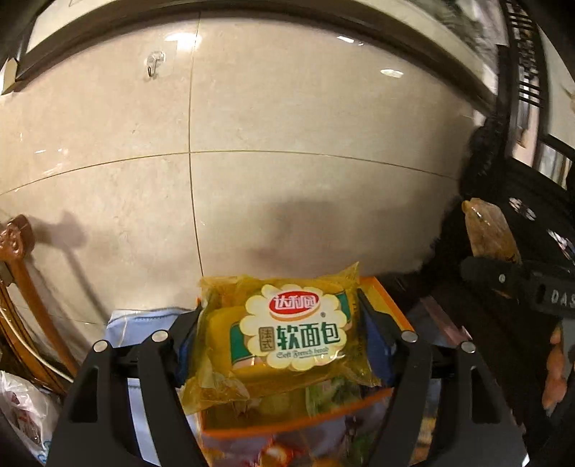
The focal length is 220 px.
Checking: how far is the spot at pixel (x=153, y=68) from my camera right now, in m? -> That's 0.188 m.
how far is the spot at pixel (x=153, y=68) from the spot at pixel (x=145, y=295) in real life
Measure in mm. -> ~410 mm
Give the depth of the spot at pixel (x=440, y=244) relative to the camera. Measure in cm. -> 35.9 cm or so.
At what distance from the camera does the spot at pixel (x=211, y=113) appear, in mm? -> Around 247 mm.
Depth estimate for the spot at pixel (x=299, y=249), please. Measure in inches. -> About 15.7 in from the camera.
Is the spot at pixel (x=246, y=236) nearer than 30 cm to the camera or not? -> No
